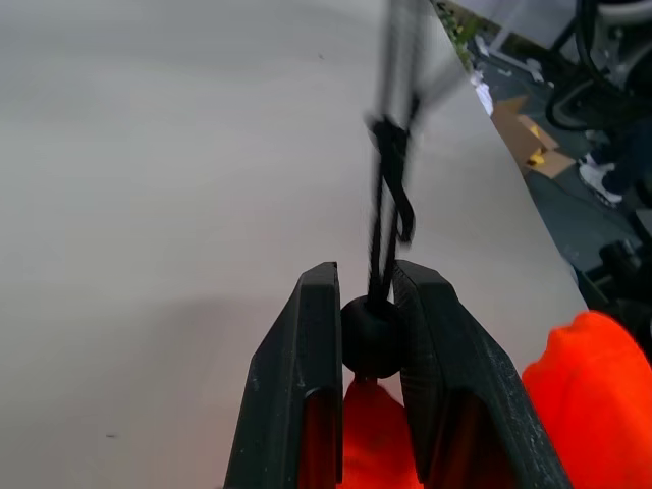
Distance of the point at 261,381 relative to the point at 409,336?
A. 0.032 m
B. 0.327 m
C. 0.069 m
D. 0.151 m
A.
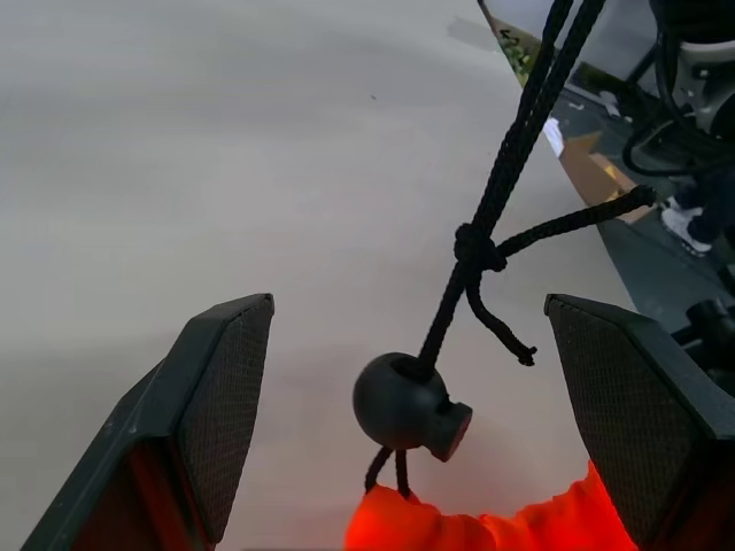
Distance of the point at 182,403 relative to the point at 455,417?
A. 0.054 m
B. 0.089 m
A.
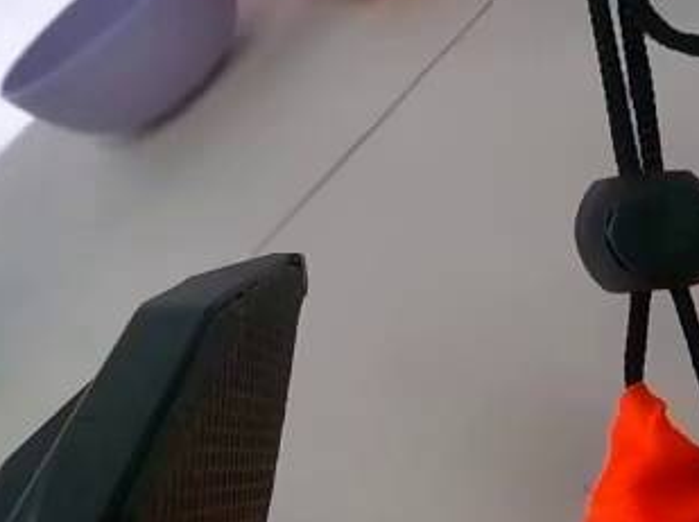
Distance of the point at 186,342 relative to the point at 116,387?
0.006 m
